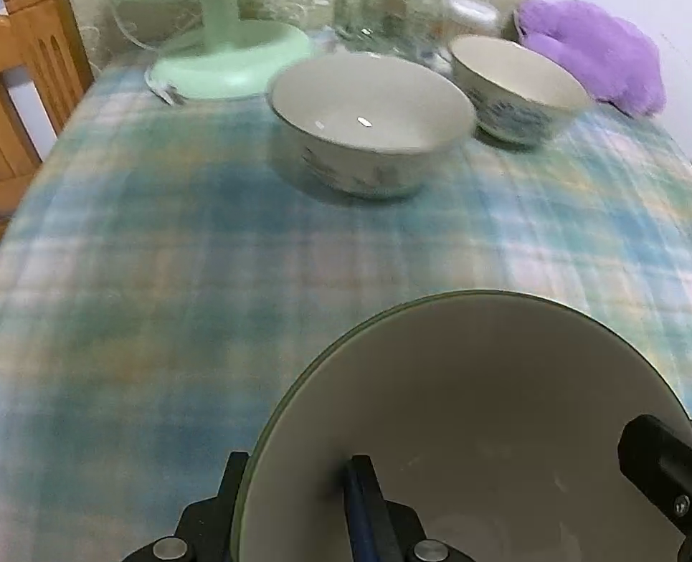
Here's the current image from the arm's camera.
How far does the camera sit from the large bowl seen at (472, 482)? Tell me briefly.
123 mm, roughly.
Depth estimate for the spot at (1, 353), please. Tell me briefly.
The depth is 205 mm.
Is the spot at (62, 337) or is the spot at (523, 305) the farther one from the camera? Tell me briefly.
the spot at (62, 337)
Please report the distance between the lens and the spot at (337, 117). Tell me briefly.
Approximately 295 mm.
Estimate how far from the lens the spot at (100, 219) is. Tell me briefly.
It's roughly 272 mm from the lens.
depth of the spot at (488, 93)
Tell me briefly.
Roughly 301 mm.
